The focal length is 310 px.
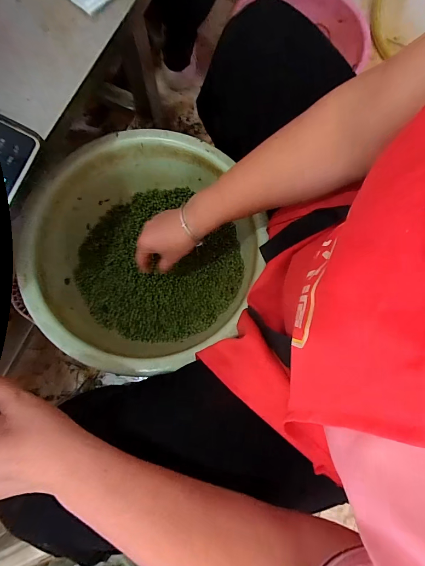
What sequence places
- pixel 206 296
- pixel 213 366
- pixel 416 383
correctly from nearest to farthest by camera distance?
pixel 416 383, pixel 213 366, pixel 206 296

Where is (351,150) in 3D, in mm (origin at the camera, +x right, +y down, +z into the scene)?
(136, -129, 307)

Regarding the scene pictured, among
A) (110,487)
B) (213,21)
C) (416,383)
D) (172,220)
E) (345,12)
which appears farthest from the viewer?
(213,21)

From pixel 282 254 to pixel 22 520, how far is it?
39.3 centimetres

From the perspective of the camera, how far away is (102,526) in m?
0.229

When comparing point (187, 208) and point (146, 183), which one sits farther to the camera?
point (146, 183)

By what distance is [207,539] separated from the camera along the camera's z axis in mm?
222

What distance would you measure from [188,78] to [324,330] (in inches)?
36.89

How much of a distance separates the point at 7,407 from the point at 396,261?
0.300 m

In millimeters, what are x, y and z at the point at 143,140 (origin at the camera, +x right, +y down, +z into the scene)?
(-115, -236, 519)

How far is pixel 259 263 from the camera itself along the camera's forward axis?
1.561 feet

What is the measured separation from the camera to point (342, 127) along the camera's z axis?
11.49 inches

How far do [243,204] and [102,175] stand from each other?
0.311 meters

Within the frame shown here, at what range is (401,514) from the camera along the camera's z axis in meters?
0.136

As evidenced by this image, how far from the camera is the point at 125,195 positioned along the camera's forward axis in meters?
0.614

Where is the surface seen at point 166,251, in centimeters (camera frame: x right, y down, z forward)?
(-6.4, -4.4, 43.4)

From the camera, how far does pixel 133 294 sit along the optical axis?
0.572 metres

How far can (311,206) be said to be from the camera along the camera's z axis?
399 mm

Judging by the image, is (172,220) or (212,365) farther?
(172,220)

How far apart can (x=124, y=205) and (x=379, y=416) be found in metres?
0.580

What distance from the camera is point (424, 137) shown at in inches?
6.89

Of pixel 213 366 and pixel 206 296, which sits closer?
pixel 213 366

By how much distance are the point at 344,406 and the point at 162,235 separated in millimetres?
313
